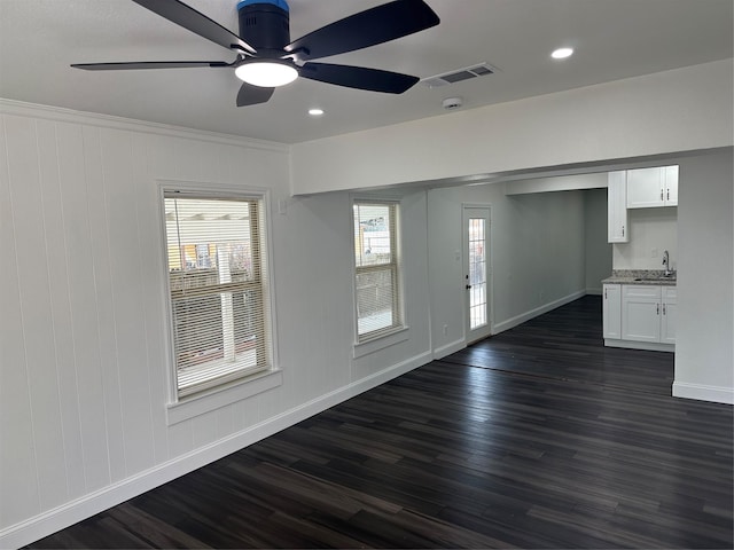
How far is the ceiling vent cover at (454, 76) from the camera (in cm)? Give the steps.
Edges: (423, 83), (493, 66)
Real span: about 37.7 cm
Span in pixels = sqrt((493 - 423)^2 + (83 - 66)^2) = 72 px
Focal length: about 500 px
Distance = focal length * real span / span in pixels = 500 * 37.7 / 72 = 261.8 cm
